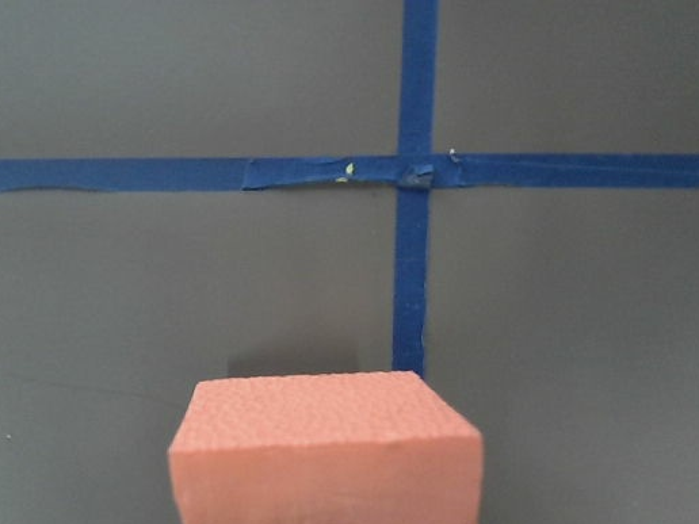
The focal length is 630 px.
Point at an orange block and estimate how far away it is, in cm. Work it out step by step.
Position in the image: (328, 488)
Edges: (180, 511), (477, 511)
Span in the image = 477 - 180 = 297 px
Actual span ≈ 5.7 cm
Distance = focal length · actual span / span in the image = 630 · 5.7 / 297 = 12.1 cm
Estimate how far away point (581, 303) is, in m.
0.186
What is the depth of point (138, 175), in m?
0.186
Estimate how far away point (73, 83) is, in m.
0.185
